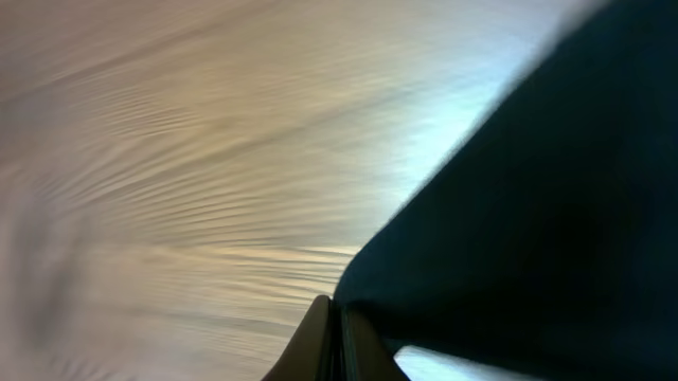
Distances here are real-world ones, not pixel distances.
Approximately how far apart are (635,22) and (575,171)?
77mm

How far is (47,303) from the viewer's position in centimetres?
46.4

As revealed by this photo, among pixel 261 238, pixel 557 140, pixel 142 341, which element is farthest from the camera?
pixel 142 341

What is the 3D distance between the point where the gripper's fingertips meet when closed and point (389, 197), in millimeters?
150

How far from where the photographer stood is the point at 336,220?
25.7cm

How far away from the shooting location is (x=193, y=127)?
30.1 cm

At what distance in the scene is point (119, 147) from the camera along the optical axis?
34.7 centimetres

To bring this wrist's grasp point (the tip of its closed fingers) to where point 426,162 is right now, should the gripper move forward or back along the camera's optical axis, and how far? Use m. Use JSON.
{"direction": "forward", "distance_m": 0.128}

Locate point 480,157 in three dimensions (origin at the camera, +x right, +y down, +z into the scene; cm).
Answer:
(8.8, -2.0, 20.9)

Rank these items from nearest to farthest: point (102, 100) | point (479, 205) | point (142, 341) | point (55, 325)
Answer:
point (479, 205) < point (102, 100) < point (142, 341) < point (55, 325)

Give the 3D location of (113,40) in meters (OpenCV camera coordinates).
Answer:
(-0.212, -0.142, 0.324)

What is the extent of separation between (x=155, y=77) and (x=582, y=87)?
1.067 ft

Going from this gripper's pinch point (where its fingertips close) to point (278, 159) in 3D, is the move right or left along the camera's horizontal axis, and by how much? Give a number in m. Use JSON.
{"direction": "left", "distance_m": 0.045}

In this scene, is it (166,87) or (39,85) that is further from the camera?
(39,85)

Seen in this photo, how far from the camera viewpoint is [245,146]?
0.920 feet

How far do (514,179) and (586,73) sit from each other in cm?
6.6

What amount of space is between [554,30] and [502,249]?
0.416 ft

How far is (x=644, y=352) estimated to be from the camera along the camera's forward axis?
18.8cm

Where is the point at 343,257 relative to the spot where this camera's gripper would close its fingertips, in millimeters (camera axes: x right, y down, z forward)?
(6, 17, 165)

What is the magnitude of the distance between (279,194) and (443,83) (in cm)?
14.6

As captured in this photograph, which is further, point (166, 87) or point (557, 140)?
point (166, 87)

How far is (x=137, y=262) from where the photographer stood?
366mm

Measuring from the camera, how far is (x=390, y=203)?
0.237m

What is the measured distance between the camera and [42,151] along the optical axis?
0.406m

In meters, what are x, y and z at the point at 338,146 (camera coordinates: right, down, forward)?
(0.002, -0.030, 0.246)

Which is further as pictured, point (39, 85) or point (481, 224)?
point (39, 85)

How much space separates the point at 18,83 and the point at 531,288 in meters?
0.563
